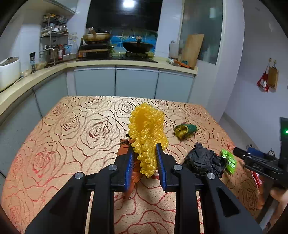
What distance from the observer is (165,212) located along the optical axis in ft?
0.41

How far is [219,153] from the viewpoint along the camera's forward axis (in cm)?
24.4

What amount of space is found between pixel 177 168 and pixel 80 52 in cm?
145.3

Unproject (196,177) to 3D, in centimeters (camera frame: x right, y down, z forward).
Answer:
(4.0, 4.6, 6.9)

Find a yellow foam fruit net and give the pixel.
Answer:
(146, 133)

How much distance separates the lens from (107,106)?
1.227 ft

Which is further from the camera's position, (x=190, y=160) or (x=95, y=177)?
(x=190, y=160)

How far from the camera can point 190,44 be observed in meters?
0.93

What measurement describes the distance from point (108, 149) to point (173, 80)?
35.86 inches

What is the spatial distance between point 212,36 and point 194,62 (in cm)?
34.6

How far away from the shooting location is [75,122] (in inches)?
11.05

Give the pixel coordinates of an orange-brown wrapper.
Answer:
(134,173)

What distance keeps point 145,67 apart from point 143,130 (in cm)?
86.5

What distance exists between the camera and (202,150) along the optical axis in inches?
6.90

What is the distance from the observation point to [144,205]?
136 mm

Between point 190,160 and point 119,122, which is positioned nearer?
point 190,160

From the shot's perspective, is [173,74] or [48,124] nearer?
[48,124]

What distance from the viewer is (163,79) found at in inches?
37.05

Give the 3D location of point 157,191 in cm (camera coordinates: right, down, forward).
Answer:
(2.2, 12.8, 15.9)
